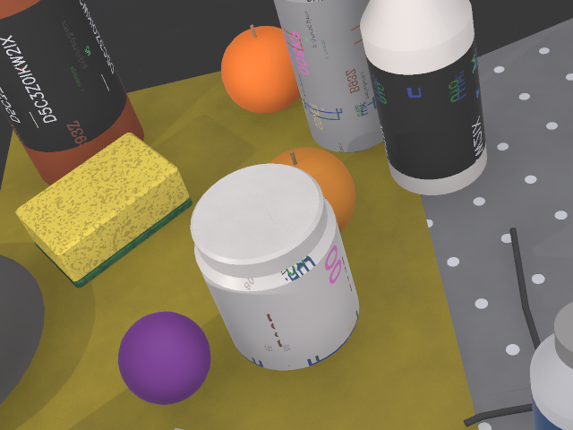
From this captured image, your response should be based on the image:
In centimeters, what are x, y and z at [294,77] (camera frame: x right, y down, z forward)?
(0.6, -10.1, 68.4)

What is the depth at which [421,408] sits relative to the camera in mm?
514

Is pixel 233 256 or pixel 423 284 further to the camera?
pixel 423 284

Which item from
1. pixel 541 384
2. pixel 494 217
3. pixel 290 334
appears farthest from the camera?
pixel 494 217

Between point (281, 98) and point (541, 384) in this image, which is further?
point (281, 98)

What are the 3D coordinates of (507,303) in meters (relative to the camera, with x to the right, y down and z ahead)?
(0.130, 0.052, 0.551)

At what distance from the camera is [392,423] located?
51.2 cm

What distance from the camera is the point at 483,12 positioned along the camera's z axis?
6.278 feet

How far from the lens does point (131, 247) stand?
64.9cm

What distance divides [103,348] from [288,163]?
0.548ft

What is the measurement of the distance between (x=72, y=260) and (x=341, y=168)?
0.189 meters

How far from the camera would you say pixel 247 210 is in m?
0.506

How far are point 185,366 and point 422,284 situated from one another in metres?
0.154

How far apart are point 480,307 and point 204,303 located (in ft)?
0.574

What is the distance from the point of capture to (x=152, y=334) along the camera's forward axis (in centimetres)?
52.4

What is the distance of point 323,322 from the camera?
0.524 meters

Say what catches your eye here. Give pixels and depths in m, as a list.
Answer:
- ball (164, 357): 0.518 m
- sponge (105, 208): 0.630 m

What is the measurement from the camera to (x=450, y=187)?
616 mm
